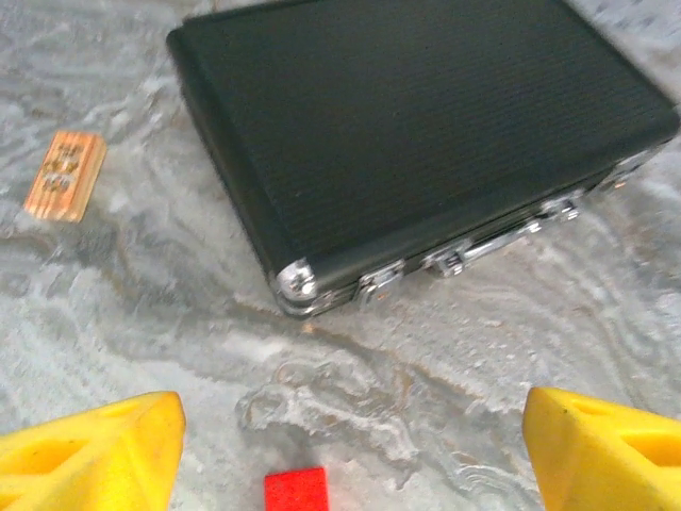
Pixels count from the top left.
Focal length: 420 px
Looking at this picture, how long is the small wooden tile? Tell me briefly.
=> Around 6.3 centimetres long.
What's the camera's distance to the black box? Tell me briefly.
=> Depth: 24.3 centimetres.
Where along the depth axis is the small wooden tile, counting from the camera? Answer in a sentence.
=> That's 26.5 centimetres.
